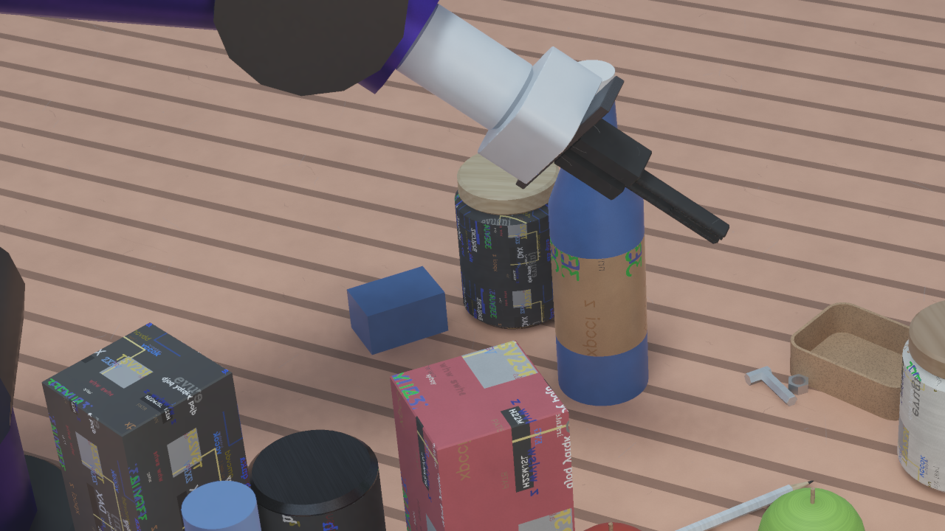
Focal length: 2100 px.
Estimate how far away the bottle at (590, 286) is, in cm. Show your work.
Real size ~ 5.9 cm
Opposite edges: (553, 288), (645, 284)
Size in pixels = sqrt((645 - 553)**2 + (288 - 284)**2) = 92 px
Depth = focal length * real size / size in pixels = 2100 * 5.9 / 92 = 134.7 cm
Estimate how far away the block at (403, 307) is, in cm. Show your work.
Real size ~ 6.9 cm
Opposite edges: (350, 324), (444, 295)
Size in pixels = sqrt((444 - 350)**2 + (324 - 295)**2) = 98 px
Depth = focal length * real size / size in pixels = 2100 * 6.9 / 98 = 147.9 cm
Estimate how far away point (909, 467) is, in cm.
128.0
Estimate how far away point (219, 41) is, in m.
1.849
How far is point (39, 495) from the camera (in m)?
1.277
